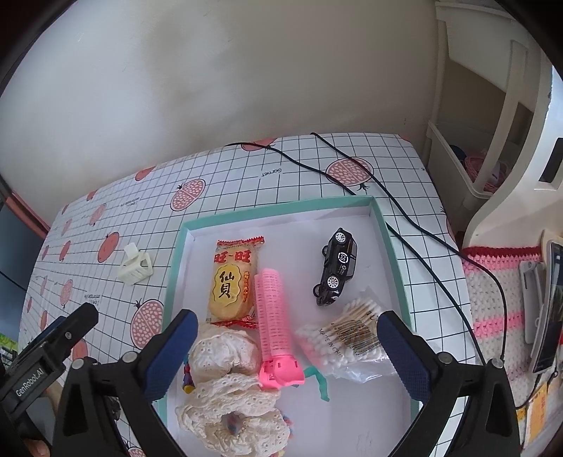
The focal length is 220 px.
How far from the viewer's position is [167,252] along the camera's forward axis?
0.274 metres

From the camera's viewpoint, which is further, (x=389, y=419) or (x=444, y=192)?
(x=444, y=192)

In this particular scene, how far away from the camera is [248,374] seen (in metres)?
0.146

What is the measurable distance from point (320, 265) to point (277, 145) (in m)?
0.240

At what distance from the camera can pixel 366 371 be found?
118mm

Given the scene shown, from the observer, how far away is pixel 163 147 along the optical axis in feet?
1.481

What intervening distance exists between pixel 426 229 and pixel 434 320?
0.352 ft

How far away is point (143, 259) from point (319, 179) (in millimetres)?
271

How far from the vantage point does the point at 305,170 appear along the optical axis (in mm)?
300

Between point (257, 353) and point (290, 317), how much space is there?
51mm

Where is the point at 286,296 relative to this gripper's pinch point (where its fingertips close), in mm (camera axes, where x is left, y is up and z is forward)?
(0, -11, 80)

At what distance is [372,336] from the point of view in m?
0.135

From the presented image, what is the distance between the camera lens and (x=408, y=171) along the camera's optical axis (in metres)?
0.267

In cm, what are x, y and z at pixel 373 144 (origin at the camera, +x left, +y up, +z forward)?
(-14.5, 17.2, 30.8)

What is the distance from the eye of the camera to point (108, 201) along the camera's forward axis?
40.8 centimetres

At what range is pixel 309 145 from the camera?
1.082 feet

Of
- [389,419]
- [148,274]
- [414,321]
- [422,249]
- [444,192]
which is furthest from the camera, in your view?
[444,192]

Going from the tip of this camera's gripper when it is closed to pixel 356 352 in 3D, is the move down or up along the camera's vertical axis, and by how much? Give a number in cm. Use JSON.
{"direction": "down", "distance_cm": 2.8}

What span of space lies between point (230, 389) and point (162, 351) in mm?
74

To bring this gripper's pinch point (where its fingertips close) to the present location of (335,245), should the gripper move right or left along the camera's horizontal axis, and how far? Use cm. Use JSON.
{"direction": "right", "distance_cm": 4.4}

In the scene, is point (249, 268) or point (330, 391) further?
point (249, 268)

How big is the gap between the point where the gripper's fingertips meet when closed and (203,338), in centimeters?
6.8

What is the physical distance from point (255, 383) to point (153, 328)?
0.543 ft

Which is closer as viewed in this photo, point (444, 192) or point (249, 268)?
point (249, 268)

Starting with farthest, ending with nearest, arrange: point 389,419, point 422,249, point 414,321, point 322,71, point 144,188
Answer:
1. point 144,188
2. point 322,71
3. point 422,249
4. point 414,321
5. point 389,419

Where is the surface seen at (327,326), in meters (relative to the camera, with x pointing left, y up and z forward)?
(-0.030, -0.054, 0.144)

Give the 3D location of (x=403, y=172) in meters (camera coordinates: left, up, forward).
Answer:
(-0.171, 0.111, 0.268)
